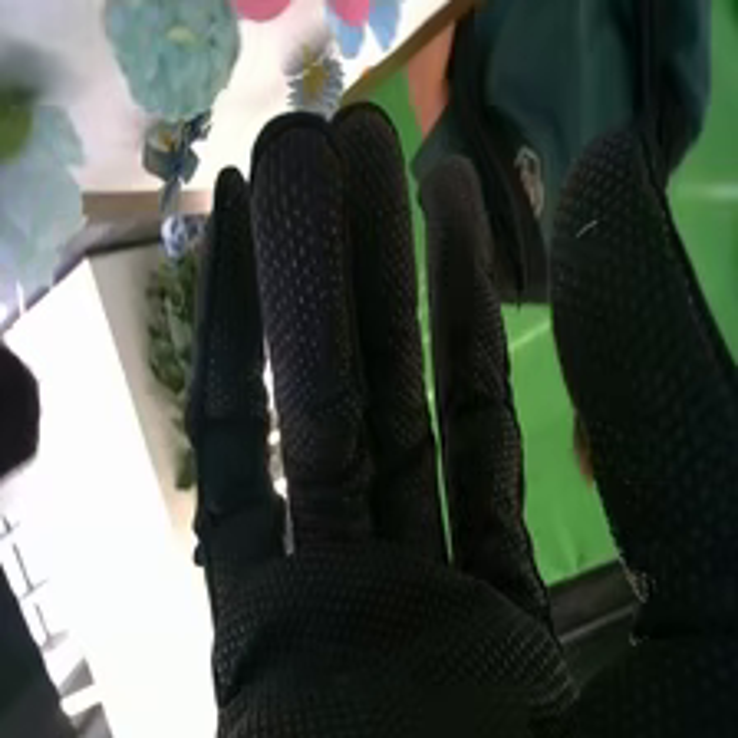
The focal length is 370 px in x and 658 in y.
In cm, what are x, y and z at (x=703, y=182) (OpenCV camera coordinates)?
(92.1, -28.8, 102.8)

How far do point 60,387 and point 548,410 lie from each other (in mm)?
2823

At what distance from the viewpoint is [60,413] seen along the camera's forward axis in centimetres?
238.7

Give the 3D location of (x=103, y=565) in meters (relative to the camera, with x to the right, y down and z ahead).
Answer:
(-1.811, 0.753, 2.483)

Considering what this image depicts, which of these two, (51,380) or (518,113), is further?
(51,380)

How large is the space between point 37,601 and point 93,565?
2.979 ft

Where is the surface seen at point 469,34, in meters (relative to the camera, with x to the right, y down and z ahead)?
(0.177, -0.341, 0.675)

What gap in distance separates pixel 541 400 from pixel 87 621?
300.5 cm

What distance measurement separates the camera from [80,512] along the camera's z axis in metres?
2.458

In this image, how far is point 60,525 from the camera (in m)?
2.488

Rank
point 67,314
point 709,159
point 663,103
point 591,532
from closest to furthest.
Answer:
point 663,103
point 709,159
point 591,532
point 67,314

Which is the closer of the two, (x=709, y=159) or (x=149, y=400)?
(x=709, y=159)

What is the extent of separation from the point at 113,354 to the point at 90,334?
159 millimetres

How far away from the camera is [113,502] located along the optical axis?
2420 millimetres

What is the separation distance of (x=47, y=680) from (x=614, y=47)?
3.864 ft

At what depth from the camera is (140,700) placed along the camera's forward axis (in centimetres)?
259.7

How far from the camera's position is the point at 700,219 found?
1046 millimetres

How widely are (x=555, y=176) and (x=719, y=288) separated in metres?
0.763

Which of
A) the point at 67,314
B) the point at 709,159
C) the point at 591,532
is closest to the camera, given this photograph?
the point at 709,159

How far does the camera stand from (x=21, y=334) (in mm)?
2349

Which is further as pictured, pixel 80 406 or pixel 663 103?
pixel 80 406

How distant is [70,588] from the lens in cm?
253.9

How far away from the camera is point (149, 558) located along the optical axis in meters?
2.450
